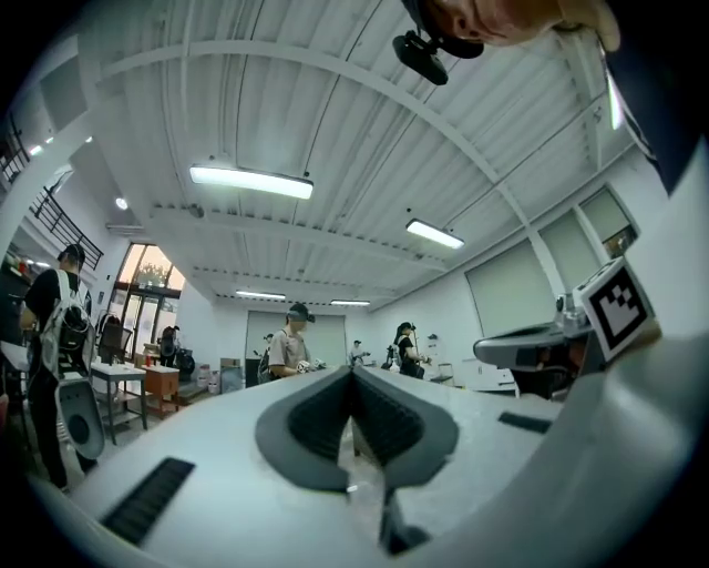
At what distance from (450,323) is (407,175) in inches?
131.38

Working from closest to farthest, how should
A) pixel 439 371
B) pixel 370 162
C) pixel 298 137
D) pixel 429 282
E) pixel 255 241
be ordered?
pixel 298 137 → pixel 370 162 → pixel 255 241 → pixel 439 371 → pixel 429 282

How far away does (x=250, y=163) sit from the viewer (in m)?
1.335

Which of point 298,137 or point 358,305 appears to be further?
point 358,305

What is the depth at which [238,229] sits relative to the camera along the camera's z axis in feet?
6.255

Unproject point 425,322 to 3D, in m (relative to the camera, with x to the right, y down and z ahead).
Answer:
(1.978, 1.037, 4.194)

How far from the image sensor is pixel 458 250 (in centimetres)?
318.5

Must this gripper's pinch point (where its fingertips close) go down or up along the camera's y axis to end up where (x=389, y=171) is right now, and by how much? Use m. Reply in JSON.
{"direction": "up", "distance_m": 1.290}

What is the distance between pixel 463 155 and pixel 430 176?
0.456 m

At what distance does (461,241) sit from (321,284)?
323.0cm

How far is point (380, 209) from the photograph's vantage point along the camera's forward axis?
2125 millimetres

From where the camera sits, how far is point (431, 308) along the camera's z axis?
4095mm

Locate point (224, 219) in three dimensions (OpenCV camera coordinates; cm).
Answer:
(-169.6, -85.8, 181.8)

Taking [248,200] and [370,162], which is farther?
[248,200]

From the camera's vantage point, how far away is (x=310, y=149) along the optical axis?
1319mm

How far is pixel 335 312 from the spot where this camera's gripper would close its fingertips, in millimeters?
5094

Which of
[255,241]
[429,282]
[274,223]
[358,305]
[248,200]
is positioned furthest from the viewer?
[358,305]

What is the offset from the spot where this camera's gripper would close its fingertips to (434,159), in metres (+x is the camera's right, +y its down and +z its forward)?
(0.889, -1.404, 1.343)

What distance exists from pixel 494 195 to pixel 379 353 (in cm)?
504.2

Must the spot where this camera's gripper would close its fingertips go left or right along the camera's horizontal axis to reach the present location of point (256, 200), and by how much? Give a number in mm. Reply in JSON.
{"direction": "left", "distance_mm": 1193}

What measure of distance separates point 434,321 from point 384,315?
73.60 inches

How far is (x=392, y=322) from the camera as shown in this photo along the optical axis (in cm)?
522.3

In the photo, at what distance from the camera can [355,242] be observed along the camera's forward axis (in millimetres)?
2607

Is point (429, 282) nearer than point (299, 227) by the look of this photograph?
No

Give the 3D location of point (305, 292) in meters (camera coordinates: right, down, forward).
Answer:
(-1.270, 0.236, 4.415)

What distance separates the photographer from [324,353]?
187.92 inches

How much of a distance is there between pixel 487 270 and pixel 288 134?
159.70 inches
